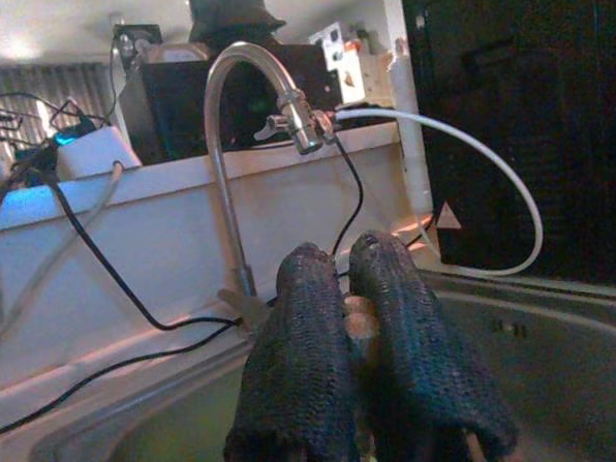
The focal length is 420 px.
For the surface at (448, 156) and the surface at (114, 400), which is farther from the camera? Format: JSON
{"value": "surface at (448, 156)"}

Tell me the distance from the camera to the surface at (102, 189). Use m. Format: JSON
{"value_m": 0.449}

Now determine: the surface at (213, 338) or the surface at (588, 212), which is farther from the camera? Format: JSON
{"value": "surface at (213, 338)"}

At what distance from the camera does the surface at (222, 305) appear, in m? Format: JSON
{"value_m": 0.562}

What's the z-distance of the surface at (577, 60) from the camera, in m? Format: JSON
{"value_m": 0.426}

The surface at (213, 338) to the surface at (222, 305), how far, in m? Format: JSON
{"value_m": 0.045}

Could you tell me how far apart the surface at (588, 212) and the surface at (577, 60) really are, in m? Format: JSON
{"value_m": 0.165}

